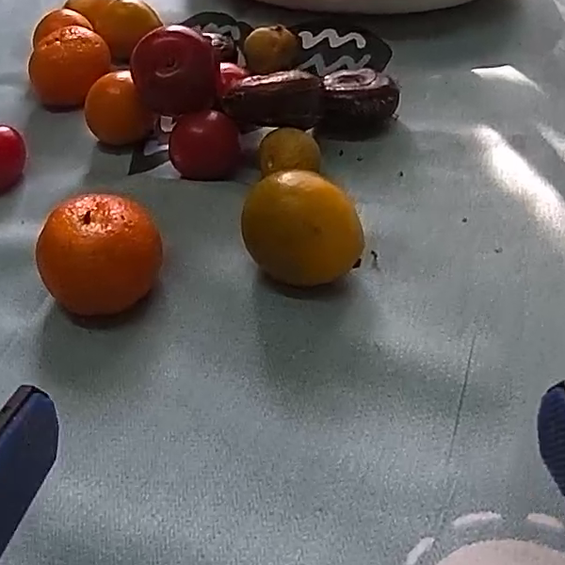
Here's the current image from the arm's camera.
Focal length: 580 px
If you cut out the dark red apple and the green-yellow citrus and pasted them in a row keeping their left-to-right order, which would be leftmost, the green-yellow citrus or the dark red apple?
the dark red apple
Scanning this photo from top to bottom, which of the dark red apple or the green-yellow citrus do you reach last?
the green-yellow citrus
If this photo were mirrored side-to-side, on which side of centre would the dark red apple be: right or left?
right
